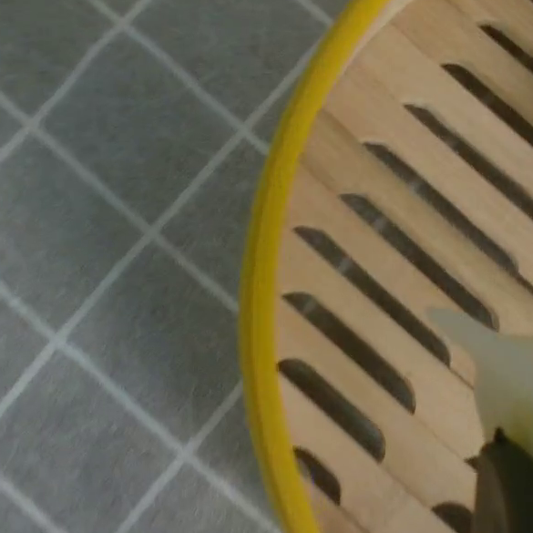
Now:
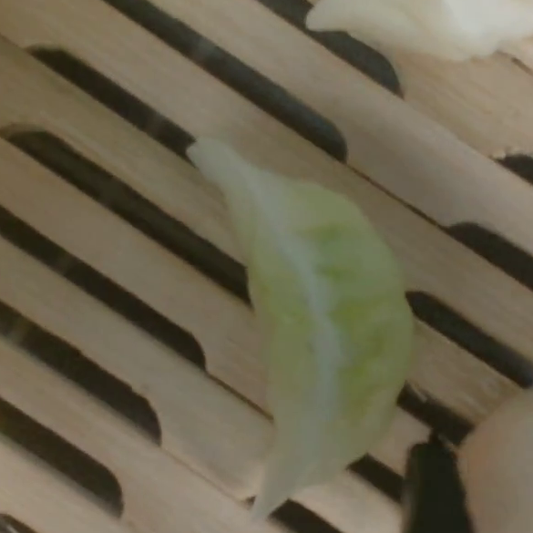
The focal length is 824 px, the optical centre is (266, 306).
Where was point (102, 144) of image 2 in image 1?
[400, 208]
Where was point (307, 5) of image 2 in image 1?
out of view
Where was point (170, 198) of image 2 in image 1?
[440, 247]
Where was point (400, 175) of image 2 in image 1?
out of view
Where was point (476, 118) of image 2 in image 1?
out of view
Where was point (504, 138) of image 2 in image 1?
out of view
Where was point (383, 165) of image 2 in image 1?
out of view
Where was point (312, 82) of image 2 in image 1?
out of view
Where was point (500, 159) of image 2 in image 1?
out of view
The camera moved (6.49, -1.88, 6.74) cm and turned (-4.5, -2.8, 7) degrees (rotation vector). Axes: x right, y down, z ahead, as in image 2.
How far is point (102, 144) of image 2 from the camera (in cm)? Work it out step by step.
Same point in image 1: (400, 208)
Lens distortion: small
Without the rotation = (400, 208) rotated by (4.5, 2.8, -7) degrees = (426, 122)
Parallax in x = 426 - 102 = 324 px
Pixels from centre = 426 - 266 = 160 px
Depth = (focal length * move right - pixels from centre * move ahead) / parallax = (824 * 6.49 - 160 * 6.74) / 324 = (5347.76 - 1078.4) / 324 = 4269.36 / 324 = 13.2 cm
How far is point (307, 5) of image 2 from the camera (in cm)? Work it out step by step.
Same point in image 1: out of view, so can't triangulate
Depth by eye ≈ 12.7 cm
